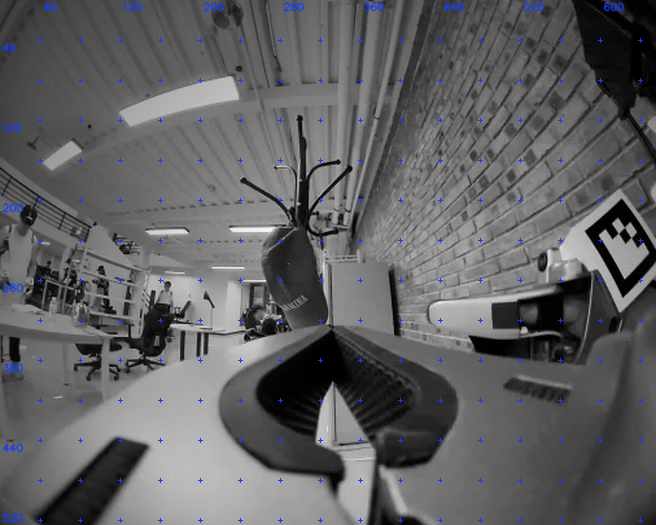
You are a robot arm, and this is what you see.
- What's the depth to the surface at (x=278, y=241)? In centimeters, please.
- Roughly 46 cm
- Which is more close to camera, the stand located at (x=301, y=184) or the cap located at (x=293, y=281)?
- The cap
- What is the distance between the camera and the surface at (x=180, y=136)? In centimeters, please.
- Roughly 172 cm
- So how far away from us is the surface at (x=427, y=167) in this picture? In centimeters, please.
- Roughly 94 cm
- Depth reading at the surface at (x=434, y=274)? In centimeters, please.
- Roughly 100 cm
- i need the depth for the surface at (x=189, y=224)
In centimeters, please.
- Roughly 369 cm
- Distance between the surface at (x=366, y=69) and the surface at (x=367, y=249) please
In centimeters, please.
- Roughly 213 cm
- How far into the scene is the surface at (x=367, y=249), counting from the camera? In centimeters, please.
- Roughly 272 cm
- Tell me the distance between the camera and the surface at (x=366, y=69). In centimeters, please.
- Roughly 90 cm
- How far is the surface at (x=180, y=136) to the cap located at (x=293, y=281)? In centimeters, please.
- Roughly 258 cm
